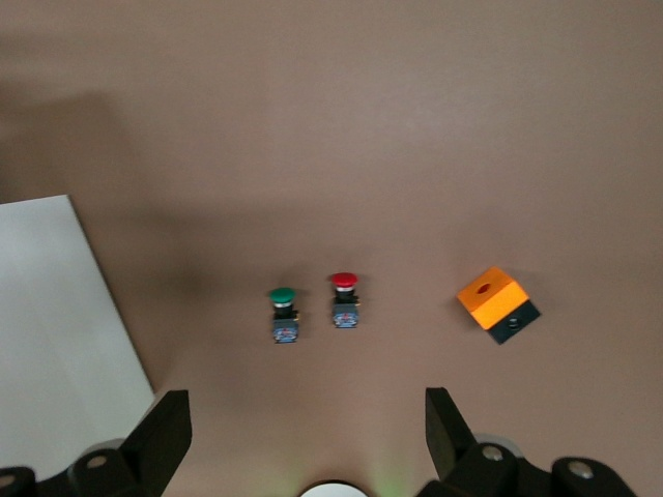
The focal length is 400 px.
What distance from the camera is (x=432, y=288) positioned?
2.000 feet

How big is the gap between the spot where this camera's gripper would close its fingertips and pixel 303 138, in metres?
0.449

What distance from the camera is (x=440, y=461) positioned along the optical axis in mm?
126

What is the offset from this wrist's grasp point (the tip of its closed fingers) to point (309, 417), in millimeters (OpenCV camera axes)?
(-30, 222, 507)

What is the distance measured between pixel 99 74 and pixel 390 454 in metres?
0.737

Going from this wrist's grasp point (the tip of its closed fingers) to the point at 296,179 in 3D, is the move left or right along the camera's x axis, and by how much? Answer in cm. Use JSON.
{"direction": "left", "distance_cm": 4.2}

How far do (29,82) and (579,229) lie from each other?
802mm

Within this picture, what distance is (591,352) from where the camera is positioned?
631mm

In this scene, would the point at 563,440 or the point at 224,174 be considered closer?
the point at 224,174

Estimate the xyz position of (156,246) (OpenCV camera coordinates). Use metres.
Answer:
(-0.265, -0.005, 0.599)

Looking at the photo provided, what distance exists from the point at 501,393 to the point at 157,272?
22.87 inches

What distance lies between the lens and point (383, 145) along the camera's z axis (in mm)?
558

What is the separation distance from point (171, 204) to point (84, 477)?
1.740 ft

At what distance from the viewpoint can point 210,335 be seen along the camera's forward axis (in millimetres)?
634

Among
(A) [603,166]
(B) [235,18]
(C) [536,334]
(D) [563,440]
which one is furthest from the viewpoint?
(D) [563,440]

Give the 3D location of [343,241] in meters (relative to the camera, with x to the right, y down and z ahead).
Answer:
(0.014, -0.012, 0.594)

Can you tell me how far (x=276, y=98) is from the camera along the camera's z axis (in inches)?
21.42

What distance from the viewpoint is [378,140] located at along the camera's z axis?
556 millimetres

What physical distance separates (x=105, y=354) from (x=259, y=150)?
0.363m

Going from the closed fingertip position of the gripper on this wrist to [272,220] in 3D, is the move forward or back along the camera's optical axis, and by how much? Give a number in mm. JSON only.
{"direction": "forward", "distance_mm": 423}

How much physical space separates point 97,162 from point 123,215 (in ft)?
0.271

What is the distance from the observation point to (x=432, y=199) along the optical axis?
0.575 meters

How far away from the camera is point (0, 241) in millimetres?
451

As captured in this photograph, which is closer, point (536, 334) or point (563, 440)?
point (536, 334)

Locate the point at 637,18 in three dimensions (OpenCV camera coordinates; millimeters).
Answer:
(390, -298, 512)

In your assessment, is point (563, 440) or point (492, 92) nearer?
point (492, 92)

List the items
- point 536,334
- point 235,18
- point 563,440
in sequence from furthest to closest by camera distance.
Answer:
point 563,440 → point 536,334 → point 235,18
